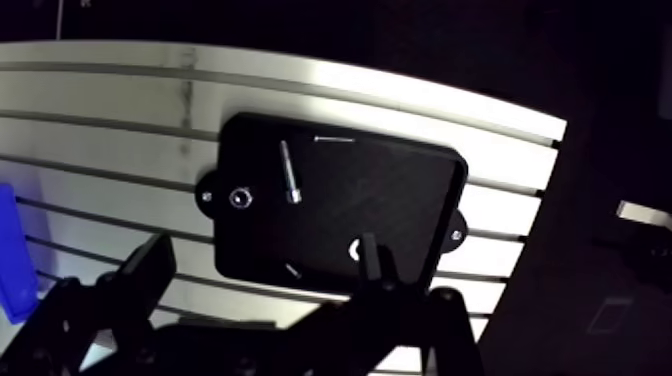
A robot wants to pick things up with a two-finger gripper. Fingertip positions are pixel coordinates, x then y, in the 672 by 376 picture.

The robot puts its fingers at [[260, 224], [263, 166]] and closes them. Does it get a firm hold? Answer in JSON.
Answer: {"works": false, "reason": "slips"}

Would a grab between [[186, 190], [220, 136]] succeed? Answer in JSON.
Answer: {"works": false, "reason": "misses"}

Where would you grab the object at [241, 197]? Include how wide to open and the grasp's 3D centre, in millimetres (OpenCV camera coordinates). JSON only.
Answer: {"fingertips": [[222, 183], [263, 205]], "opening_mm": 39, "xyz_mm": [-75, -3, 316]}

